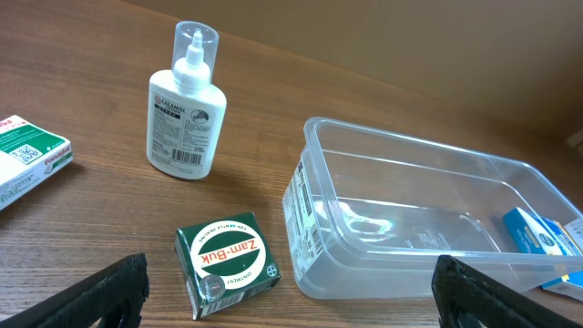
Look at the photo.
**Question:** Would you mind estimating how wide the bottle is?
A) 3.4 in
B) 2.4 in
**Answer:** B) 2.4 in

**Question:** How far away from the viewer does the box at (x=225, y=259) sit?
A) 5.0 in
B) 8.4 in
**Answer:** B) 8.4 in

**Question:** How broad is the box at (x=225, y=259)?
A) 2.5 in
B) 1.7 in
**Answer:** A) 2.5 in

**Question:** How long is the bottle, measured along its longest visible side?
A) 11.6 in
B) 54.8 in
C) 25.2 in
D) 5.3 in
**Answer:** D) 5.3 in

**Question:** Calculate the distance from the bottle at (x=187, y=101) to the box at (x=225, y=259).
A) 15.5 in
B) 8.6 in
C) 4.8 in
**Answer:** C) 4.8 in

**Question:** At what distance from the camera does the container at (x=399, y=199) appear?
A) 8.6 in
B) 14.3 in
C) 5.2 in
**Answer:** B) 14.3 in

